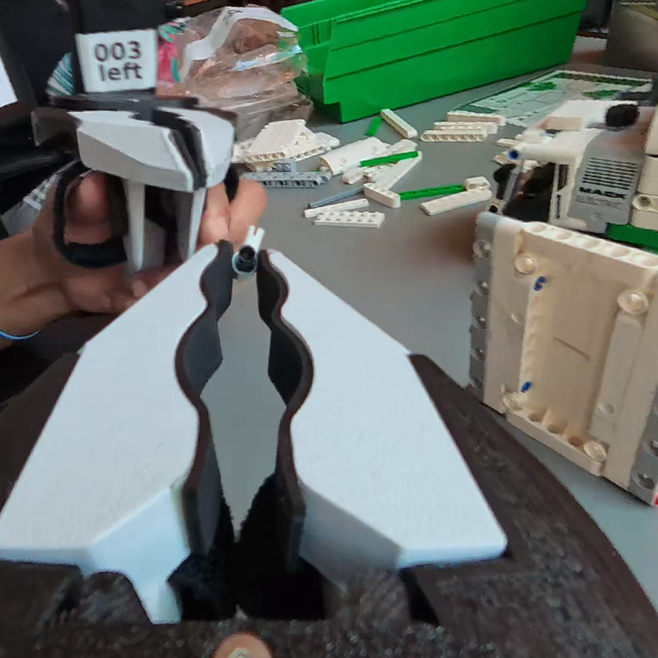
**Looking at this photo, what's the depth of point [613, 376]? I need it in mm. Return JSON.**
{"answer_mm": 177}

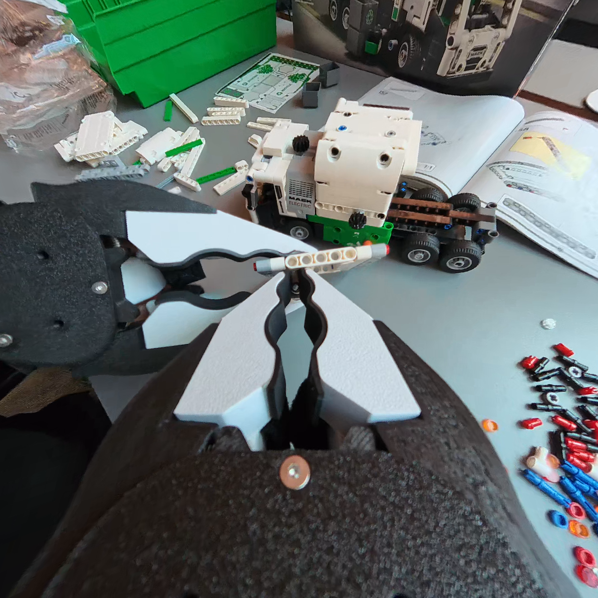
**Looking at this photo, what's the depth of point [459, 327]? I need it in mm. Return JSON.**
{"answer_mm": 203}

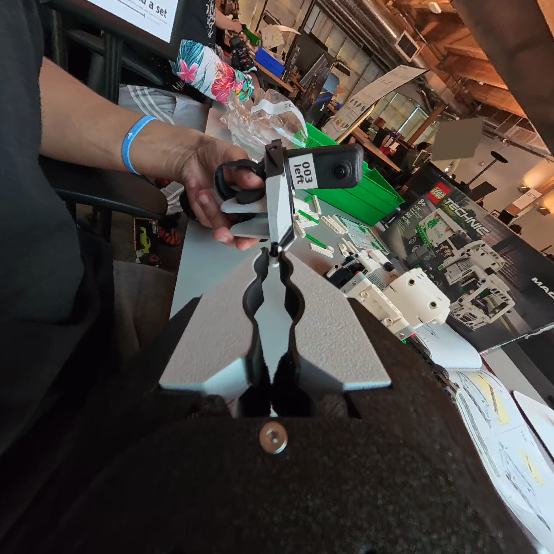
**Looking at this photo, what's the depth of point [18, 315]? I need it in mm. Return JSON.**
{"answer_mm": 153}

